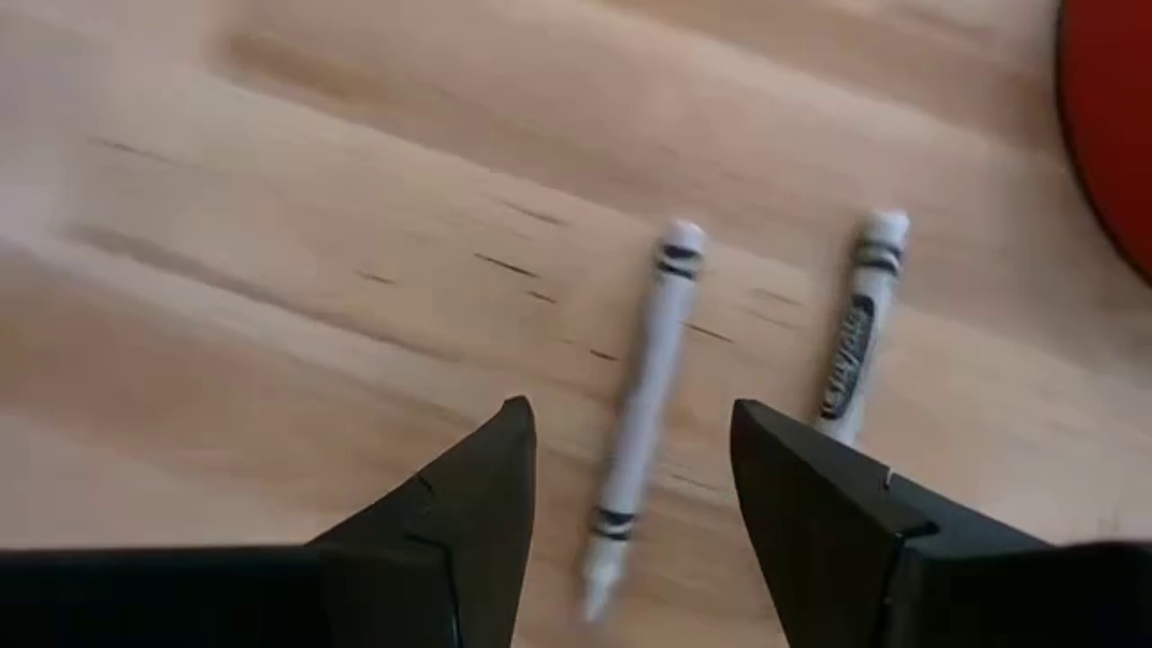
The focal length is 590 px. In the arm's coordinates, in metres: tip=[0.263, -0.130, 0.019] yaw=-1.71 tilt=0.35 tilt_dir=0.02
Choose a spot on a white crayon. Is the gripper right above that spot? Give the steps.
White crayon: at (681, 251)
Spot straight below the gripper: (639, 400)
Offset right in the image ≈ 0.009 m
Offset up in the image ≈ 0.035 m
Image right, in the arm's axes = (cos(yaw), sin(yaw)) = (cos(-1.71), sin(-1.71)) = (-0.139, -0.990)
Image up, in the arm's axes = (-sin(yaw), cos(yaw)) = (0.990, -0.139)
Move = offset right × image right + offset up × image up = 0.009 × (-0.139, -0.990) + 0.035 × (0.990, -0.139) = (0.033, -0.014) m
New position = tip + move = (0.263, -0.130) + (0.033, -0.014) = (0.296, -0.144) m
Distance to move = √(0.033² + (-0.014)²) = 0.036 m
Lined up (within 0.02 m)? 0.036 ≥ 0.02, so no
